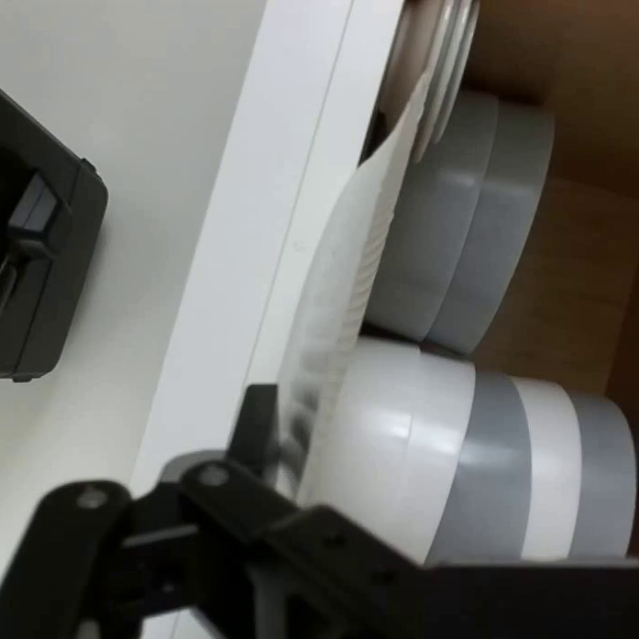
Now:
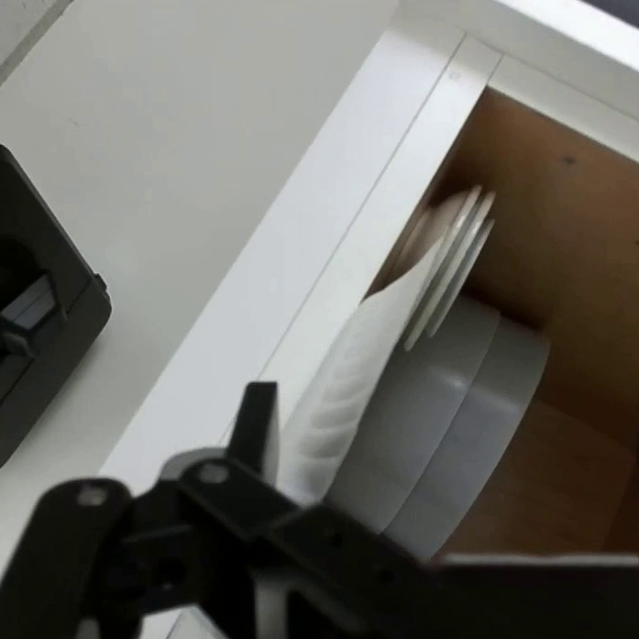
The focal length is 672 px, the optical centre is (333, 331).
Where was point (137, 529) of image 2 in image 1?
on the gripper
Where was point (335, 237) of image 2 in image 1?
[324, 66]
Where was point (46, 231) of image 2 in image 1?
[22, 129]
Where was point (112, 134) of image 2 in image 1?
[43, 0]
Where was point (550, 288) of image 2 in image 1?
[545, 58]
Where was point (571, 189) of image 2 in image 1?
out of view
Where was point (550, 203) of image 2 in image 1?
out of view
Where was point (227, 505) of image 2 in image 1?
on the gripper
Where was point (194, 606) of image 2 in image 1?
on the gripper
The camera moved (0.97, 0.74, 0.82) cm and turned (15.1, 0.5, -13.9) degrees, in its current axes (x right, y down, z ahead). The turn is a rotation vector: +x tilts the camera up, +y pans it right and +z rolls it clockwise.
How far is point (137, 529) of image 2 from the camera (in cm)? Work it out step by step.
In image 1: it moves with the camera, so can't triangulate
Estimated depth ≈ 10.9 cm
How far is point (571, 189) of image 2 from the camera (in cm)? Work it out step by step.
In image 1: out of view, so can't triangulate
Estimated depth ≈ 31.9 cm
